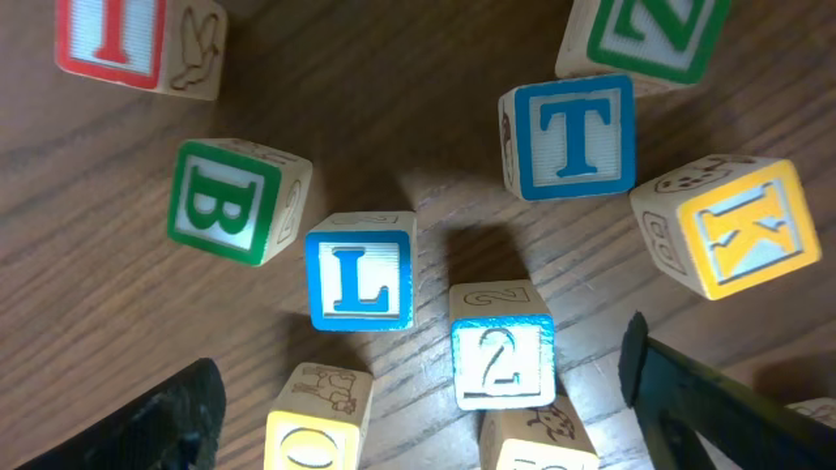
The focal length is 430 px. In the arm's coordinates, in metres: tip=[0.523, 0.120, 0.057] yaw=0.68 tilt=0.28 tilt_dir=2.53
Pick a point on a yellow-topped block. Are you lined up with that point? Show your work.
Yellow-topped block: pixel (318, 418)
Going straight down, the gripper lands at: (427, 304)
Error right in the image ≈ -0.033 m
Error up in the image ≈ -0.028 m
Image right, in the arm's axes = (cos(yaw), sin(yaw)) = (cos(0.68), sin(0.68)) = (0.778, 0.629)
Image up, in the arm's axes = (-sin(yaw), cos(yaw)) = (-0.629, 0.778)
Move = error right × image right + error up × image up = -0.033 × (0.778, 0.629) + (-0.028) × (-0.629, 0.778) = (-0.008, -0.043) m
New position = tip + move = (0.523, 0.120) + (-0.008, -0.043) = (0.515, 0.077) m
Length of the move = √((-0.008)² + (-0.043)²) = 0.044 m
Lined up (within 0.02 m)? 0.044 ≥ 0.02, so no
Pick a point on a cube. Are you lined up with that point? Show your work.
Cube: pixel (721, 210)
Going straight down, the gripper lands at: (427, 304)
Error right in the image ≈ 0.078 m
Error up in the image ≈ 0.038 m
Image right, in the arm's axes = (cos(yaw), sin(yaw)) = (cos(0.68), sin(0.68)) = (0.778, 0.629)
Image up, in the arm's axes = (-sin(yaw), cos(yaw)) = (-0.629, 0.778)
Move = error right × image right + error up × image up = 0.078 × (0.778, 0.629) + 0.038 × (-0.629, 0.778) = (0.037, 0.079) m
New position = tip + move = (0.523, 0.120) + (0.037, 0.079) = (0.560, 0.199) m
Length of the move = √(0.037² + 0.079²) = 0.087 m
Lined up (within 0.02 m)? 0.087 ≥ 0.02, so no
